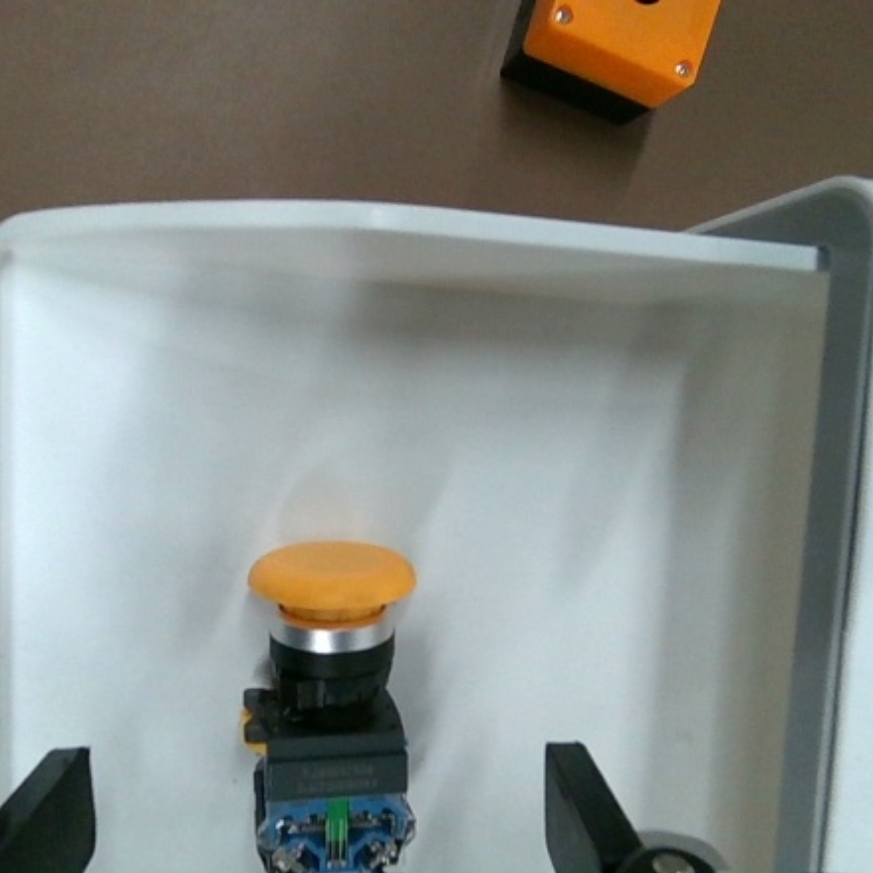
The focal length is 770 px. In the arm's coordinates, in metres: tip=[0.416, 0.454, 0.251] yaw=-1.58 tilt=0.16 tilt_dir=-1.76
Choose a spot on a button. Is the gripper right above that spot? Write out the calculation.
Button: pixel (332, 719)
Spot straight below the gripper: (314, 737)
Error right in the image ≈ 0.005 m
Error up in the image ≈ 0.002 m
Image right, in the arm's axes = (cos(yaw), sin(yaw)) = (cos(-1.58), sin(-1.58)) = (-0.009, -1.000)
Image up, in the arm's axes = (-sin(yaw), cos(yaw)) = (1.000, -0.009)
Move = error right * image right + error up * image up = 0.005 * (-0.009, -1.000) + 0.002 * (1.000, -0.009) = (0.002, -0.005) m
Target = tip + move = (0.416, 0.454) + (0.002, -0.005) = (0.418, 0.449) m
Distance to move = sqrt(0.002^2 + (-0.005)^2) = 0.005 m
Lined up (within 0.02 m)? 0.005 < 0.02, so yes
